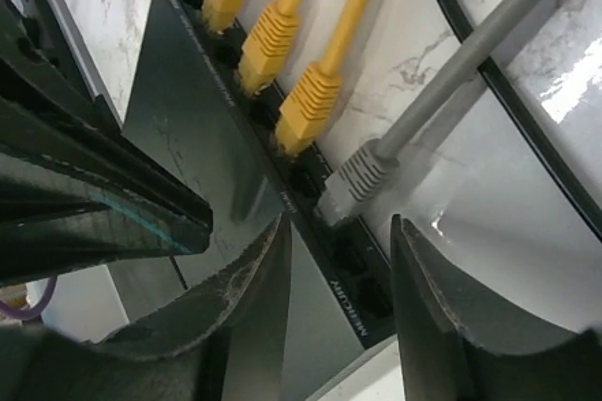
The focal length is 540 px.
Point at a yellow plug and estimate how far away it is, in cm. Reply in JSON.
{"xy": [305, 111], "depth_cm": 16.3}
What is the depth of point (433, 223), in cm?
15.3
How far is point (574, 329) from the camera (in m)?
0.12
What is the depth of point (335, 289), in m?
0.15
